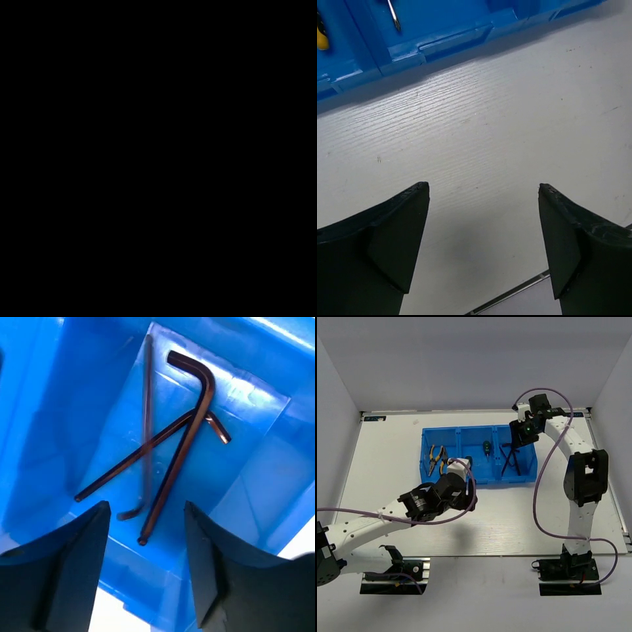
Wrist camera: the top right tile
Query: How far must I push the gripper forward so the fingertips line up with the screwdriver shaft at (393, 16), in centimetres? Leave out the unit.
Result: 20.1
Query: does the tool need to go right to center on the screwdriver shaft at (393, 16)
Result: no
